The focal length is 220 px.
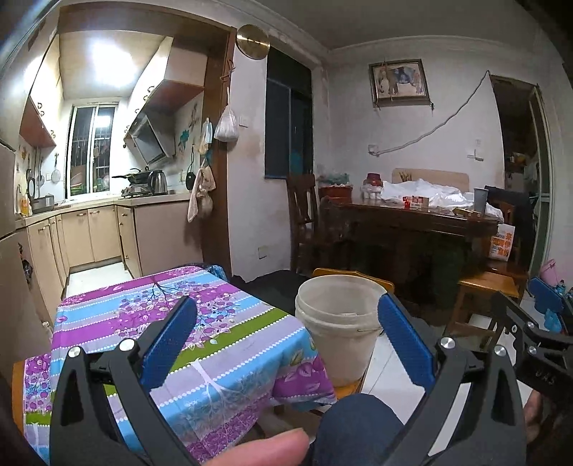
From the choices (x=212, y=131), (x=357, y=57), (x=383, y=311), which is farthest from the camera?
(x=357, y=57)

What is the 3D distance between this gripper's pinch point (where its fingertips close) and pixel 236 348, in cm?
32.6

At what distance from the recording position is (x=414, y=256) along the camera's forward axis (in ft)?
3.989

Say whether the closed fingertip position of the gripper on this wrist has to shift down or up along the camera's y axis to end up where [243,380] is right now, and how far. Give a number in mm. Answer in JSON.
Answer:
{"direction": "down", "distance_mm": 206}

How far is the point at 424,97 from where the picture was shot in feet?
4.837

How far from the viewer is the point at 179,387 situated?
26.1 centimetres

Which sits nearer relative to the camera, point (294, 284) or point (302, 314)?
point (302, 314)

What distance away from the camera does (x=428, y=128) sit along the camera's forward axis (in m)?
1.560

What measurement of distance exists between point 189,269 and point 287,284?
0.835 metres

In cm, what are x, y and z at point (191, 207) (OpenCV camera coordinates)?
(-64.2, -19.1, 134.6)

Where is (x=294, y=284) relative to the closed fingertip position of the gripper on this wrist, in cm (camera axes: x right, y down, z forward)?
(4.6, 29.9, 136.7)

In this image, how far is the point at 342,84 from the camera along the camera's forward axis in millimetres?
2010

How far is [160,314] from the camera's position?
0.462 metres

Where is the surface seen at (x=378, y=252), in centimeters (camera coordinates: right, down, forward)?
(62.9, 11.2, 144.9)

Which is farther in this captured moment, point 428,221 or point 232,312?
point 428,221

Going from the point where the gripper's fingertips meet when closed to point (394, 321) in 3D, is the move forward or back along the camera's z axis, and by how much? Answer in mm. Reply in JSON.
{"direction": "back", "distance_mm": 40}

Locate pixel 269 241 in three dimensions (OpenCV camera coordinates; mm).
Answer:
(-150, 36, 1782)

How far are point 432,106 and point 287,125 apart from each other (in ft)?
4.740

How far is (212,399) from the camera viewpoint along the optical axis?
10.08 inches

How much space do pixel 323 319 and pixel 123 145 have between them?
3462 millimetres

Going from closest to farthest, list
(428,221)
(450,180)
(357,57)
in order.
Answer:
(428,221) → (450,180) → (357,57)

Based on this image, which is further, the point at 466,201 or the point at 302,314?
the point at 466,201

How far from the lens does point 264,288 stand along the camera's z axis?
4.486 ft

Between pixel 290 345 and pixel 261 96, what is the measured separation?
170.6 cm

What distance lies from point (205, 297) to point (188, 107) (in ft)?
5.947

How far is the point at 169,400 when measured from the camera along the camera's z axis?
0.750 feet

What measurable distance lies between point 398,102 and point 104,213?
3533 mm
